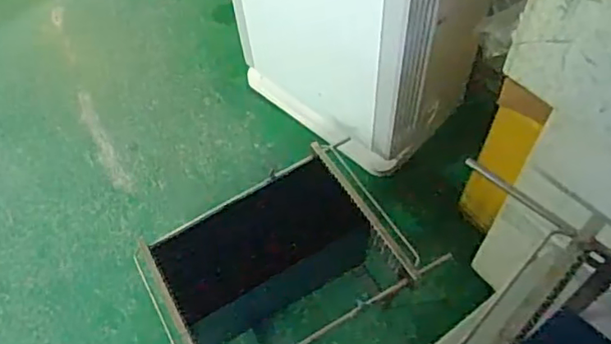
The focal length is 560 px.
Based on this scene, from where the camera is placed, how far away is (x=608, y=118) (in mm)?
802

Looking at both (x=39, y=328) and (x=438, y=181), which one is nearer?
(x=39, y=328)

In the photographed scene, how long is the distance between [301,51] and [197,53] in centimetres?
65.5

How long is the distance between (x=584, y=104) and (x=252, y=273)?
3.187 feet

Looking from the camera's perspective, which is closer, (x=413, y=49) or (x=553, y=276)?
(x=553, y=276)

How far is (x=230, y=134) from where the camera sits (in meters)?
1.894

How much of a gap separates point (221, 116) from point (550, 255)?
50.97 inches

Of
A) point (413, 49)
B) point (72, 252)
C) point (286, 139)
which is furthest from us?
point (286, 139)

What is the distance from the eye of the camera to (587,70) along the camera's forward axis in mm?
777

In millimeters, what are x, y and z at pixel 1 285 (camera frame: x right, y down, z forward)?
(-918, 347, 1601)

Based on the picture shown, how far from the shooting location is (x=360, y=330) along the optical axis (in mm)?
1546

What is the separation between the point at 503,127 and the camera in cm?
129.2

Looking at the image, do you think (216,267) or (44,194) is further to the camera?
(44,194)

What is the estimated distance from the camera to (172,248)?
153.8 centimetres

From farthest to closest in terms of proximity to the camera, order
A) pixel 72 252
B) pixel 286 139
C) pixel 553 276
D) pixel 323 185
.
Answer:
pixel 286 139
pixel 72 252
pixel 323 185
pixel 553 276

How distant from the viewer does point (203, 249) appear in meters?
1.554

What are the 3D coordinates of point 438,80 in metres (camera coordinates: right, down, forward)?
(0.375, -0.275, 1.728)

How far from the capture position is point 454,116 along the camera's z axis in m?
1.747

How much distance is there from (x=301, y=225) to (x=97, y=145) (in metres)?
0.794

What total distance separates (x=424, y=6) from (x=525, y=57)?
1.316 ft

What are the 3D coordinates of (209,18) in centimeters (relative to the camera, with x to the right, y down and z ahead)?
(-39.8, -63.1, 223.4)

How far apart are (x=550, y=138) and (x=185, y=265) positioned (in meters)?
0.977

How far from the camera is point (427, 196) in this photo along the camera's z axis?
1.731m
